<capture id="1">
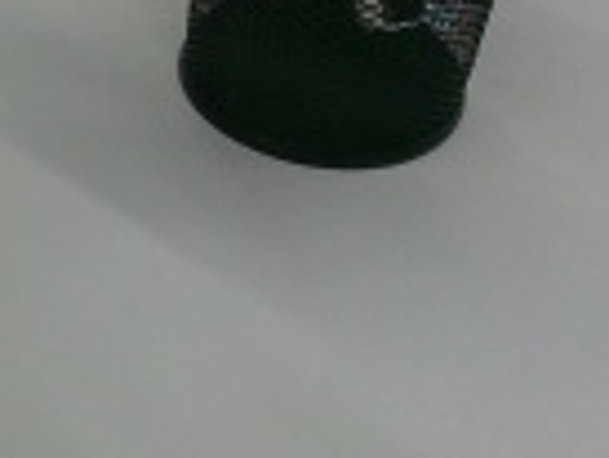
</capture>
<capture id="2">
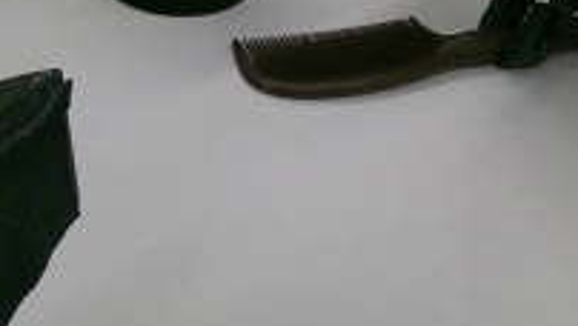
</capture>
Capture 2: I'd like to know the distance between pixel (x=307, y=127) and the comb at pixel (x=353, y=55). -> 0.055 m
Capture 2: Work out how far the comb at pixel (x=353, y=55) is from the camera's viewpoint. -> 0.308 m
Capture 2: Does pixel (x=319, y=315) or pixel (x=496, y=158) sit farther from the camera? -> Pixel (x=496, y=158)
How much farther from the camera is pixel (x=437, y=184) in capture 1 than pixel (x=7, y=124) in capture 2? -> 0.186 m
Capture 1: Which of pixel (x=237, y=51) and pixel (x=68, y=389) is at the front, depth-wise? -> Pixel (x=68, y=389)
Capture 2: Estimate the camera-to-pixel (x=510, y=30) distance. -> 0.327 m
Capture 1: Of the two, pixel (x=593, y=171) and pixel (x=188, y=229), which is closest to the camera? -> Pixel (x=188, y=229)
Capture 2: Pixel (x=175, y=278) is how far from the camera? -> 0.213 m
